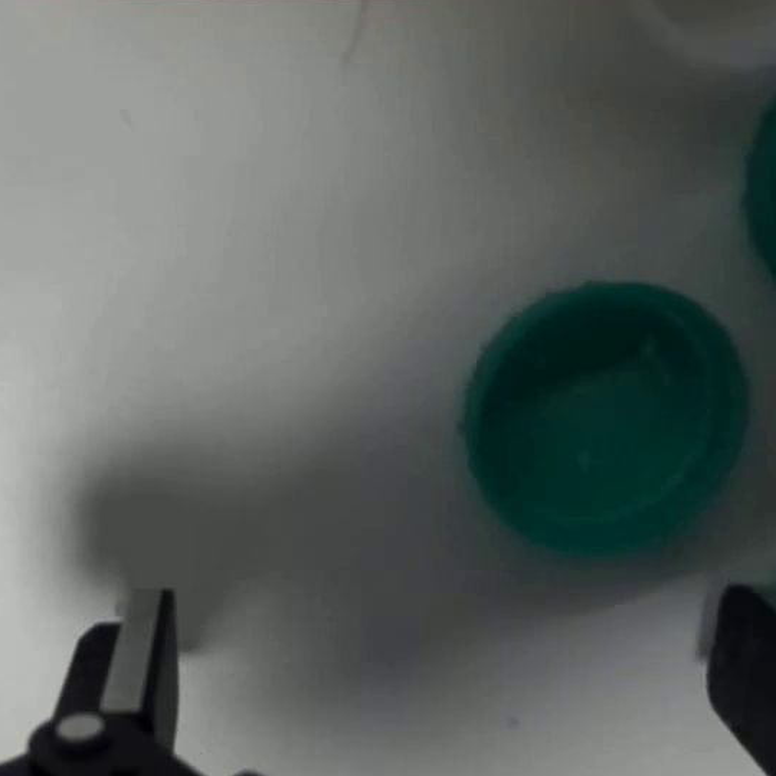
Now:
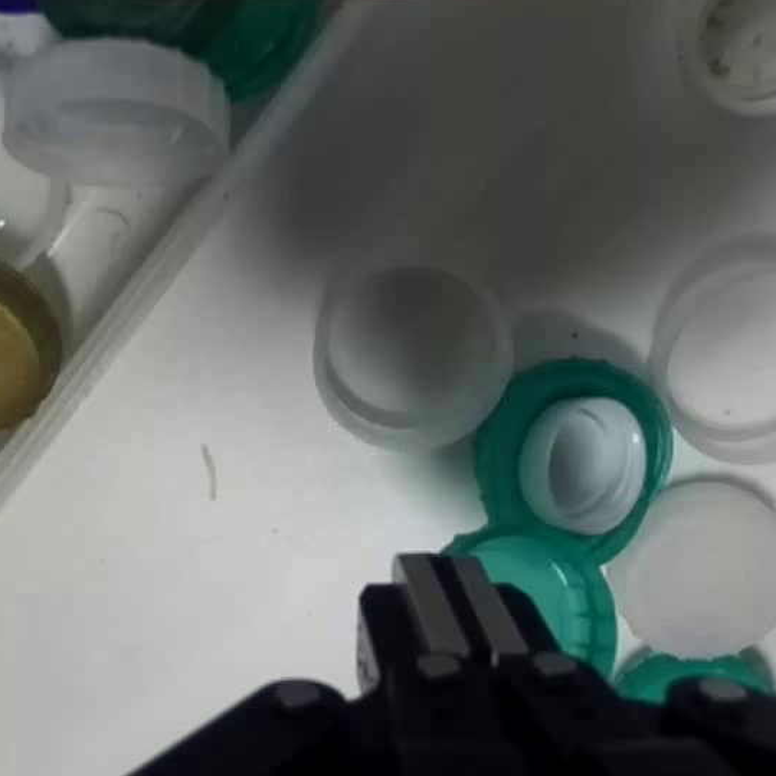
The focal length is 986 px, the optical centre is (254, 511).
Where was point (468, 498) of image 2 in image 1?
[719, 193]
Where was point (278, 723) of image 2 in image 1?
on the gripper
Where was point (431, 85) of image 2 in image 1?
out of view
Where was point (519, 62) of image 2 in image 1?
out of view
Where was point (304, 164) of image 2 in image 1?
out of view
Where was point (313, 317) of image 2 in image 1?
out of view
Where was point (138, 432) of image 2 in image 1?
out of view
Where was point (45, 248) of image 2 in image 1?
out of view
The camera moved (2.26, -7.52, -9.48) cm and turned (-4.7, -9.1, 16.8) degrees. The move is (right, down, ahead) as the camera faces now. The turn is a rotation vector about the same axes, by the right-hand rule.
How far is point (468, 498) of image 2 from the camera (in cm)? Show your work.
Same point in image 1: (719, 193)
Lens distortion: small
Without the rotation = (719, 193) rotated by (4.7, 9.1, -16.8) degrees = (804, -94)
Shift in y = -94 - 498 = -592 px
Pixels from centre = -94 - 511 = -605 px
Depth = (focal length * move down - pixels from centre * move ahead) / shift = (986 * (-7.52) - (-605) * (-9.48)) / (-592) = (-7414.72 - 5735.4) / (-592) = -13150.12 / (-592) = 22.2 cm
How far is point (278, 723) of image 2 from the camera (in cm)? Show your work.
Same point in image 1: it moves with the camera, so can't triangulate
Depth by eye ≈ 11.7 cm
